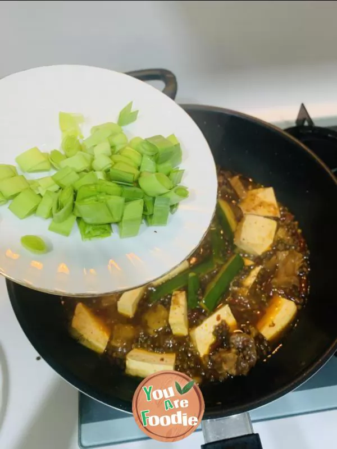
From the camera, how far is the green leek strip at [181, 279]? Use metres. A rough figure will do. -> Roughly 0.57 m
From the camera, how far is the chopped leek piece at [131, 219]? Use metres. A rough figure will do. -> Roughly 0.46 m
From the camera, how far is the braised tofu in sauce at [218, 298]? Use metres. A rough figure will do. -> Roughly 0.56 m
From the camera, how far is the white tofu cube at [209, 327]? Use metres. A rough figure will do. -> Roughly 0.54 m
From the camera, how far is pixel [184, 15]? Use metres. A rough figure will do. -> Roughly 0.59 m
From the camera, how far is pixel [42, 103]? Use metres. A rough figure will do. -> Roughly 0.50 m
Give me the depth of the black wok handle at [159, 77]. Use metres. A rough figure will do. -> Roughly 0.58 m
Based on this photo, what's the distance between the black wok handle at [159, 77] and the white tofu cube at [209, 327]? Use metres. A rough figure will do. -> Roughly 0.24 m
